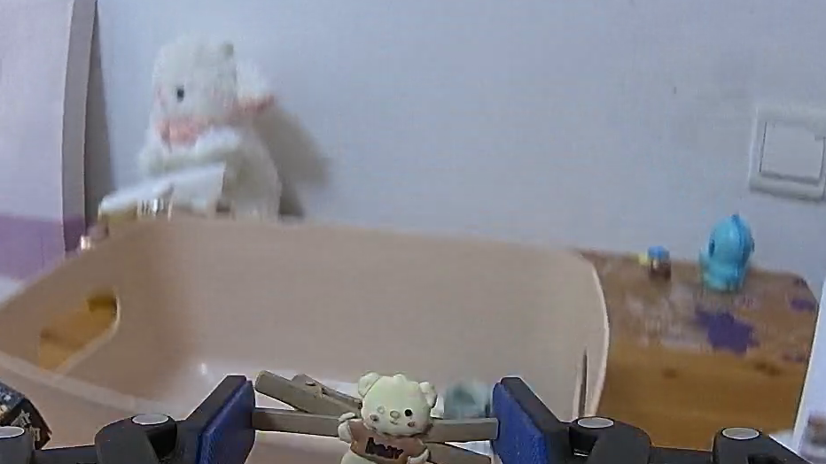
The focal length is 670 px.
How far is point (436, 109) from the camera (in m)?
0.66
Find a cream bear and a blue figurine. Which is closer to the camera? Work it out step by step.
Cream bear: at (396, 408), depth ≈ 13.0 cm
Blue figurine: at (726, 256), depth ≈ 54.3 cm
Depths: 13.0 < 54.3
Closer: cream bear
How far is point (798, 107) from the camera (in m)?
0.53
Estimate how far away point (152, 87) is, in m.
0.65
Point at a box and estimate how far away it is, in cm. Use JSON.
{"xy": [214, 300], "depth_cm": 43.0}
